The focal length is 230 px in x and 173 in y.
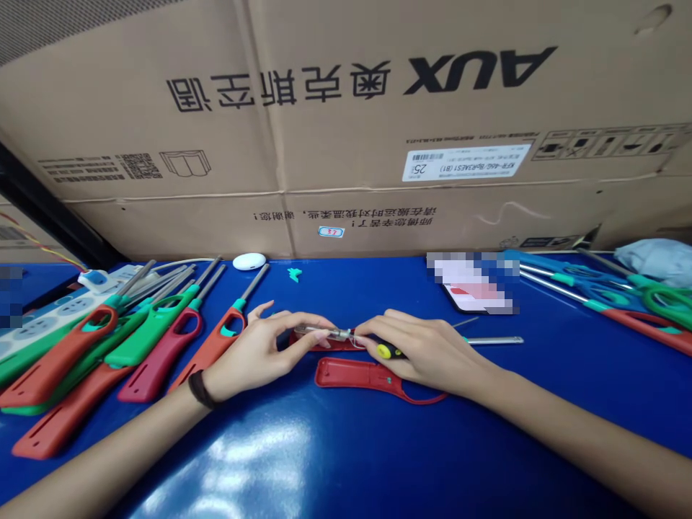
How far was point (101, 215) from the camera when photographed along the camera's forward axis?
1.124 feet

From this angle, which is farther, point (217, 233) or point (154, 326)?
point (217, 233)

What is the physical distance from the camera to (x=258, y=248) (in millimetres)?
432

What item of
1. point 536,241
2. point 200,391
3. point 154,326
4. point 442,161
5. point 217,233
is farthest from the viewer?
point 536,241

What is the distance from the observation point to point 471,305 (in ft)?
1.139

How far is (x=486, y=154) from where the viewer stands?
1.042 feet

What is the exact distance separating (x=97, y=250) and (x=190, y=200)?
262 mm

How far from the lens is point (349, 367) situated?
251mm

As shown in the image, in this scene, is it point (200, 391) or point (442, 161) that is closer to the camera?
point (200, 391)

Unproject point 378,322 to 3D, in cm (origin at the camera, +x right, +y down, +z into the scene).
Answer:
(3.1, 8.2, 23.4)

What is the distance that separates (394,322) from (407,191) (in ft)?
0.800

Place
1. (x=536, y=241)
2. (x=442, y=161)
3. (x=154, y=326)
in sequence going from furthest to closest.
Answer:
(x=536, y=241), (x=442, y=161), (x=154, y=326)

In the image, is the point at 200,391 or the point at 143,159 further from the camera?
the point at 143,159

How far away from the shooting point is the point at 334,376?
9.51 inches

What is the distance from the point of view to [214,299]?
1.127ft

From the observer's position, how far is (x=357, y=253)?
1.488 feet

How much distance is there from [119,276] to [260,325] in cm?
32.4

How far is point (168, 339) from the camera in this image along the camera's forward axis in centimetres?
25.5

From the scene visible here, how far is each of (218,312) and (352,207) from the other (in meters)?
0.295

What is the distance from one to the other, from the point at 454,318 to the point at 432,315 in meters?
0.027

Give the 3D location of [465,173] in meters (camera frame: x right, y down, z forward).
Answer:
(0.156, -0.152, 0.334)

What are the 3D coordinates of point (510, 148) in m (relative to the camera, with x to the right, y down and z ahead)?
(0.199, -0.181, 0.316)

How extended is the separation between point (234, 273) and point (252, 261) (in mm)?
45
